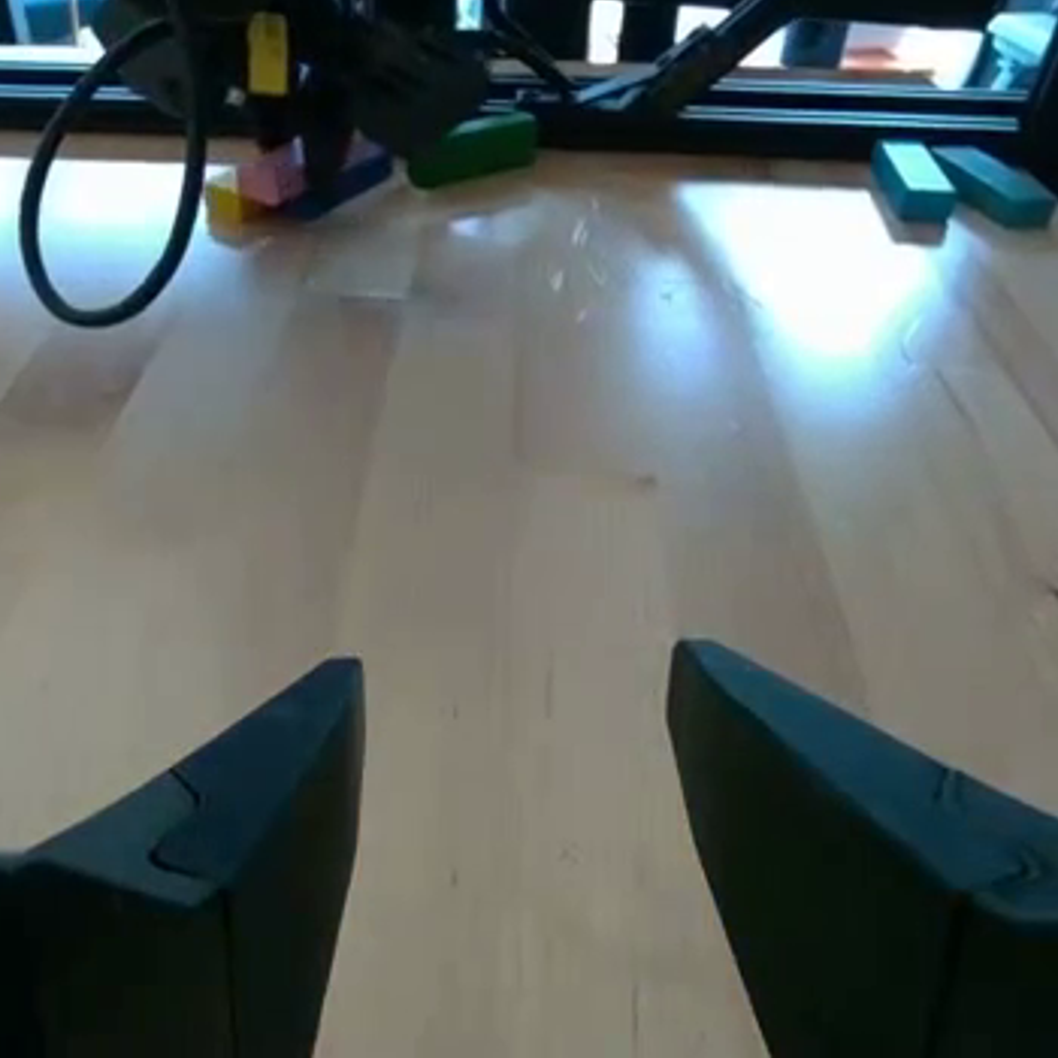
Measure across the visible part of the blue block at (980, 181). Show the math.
Real size ≈ 6.6 cm
Opposite edges: (937, 159), (1049, 218)
Apparent size = √((1049 - 937)² + (218 - 159)²) = 127 px
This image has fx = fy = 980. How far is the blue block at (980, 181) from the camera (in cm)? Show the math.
Depth = focal length × real size / apparent size = 980 × 6.6 / 127 = 50.9 cm
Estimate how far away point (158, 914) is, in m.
0.04
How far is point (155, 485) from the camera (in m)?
0.32
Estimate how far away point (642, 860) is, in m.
0.22
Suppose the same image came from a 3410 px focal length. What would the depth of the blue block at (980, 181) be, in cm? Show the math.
Depth = focal length × real size / apparent size = 3410 × 6.6 / 127 = 177.2 cm
